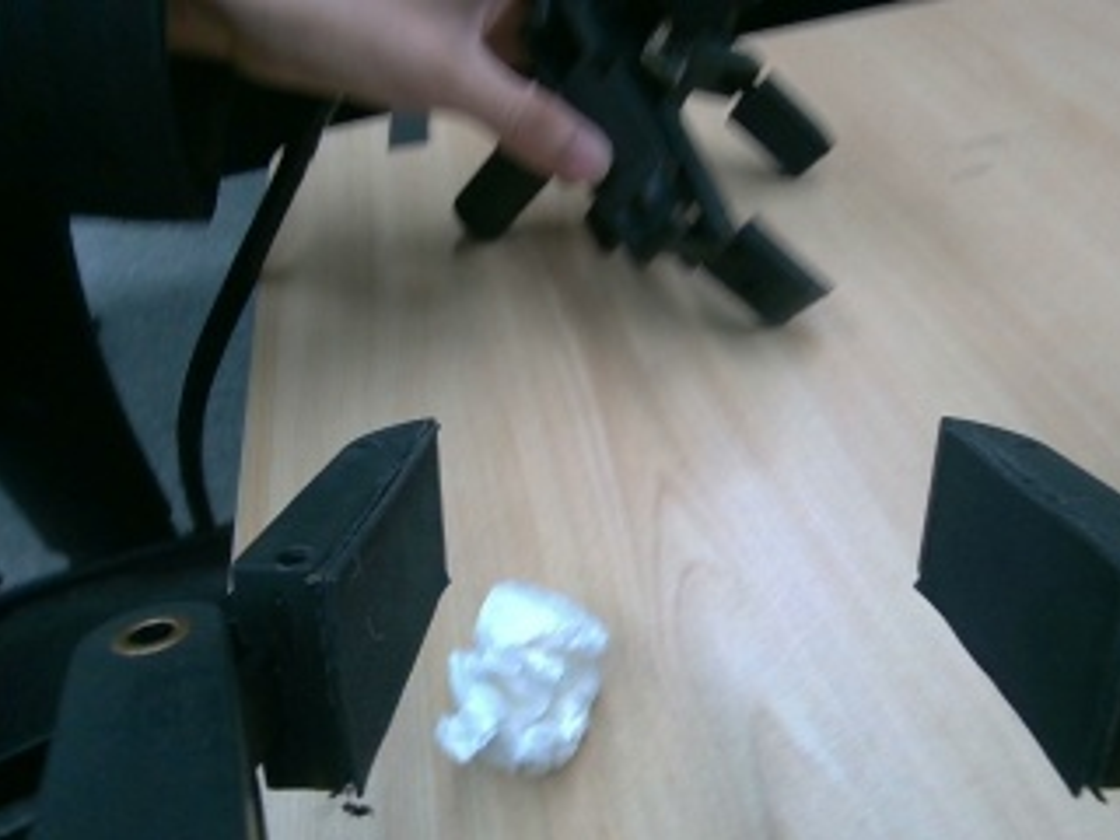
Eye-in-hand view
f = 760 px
- Teleop here, how wide is the crumpled paper ball so I can set the jaws?
[A] 15 millimeters
[B] 34 millimeters
[C] 10 millimeters
[D] 22 millimeters
- B
